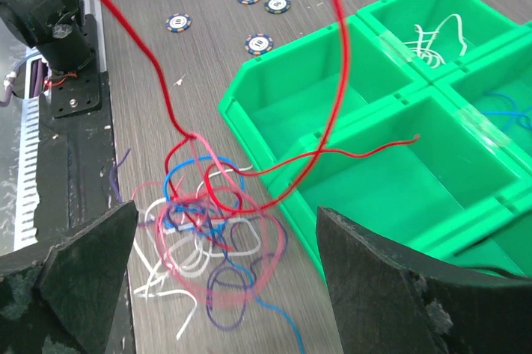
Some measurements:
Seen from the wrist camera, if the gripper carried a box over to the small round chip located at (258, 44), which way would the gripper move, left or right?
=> right
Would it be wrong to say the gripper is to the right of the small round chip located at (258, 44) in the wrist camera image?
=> yes
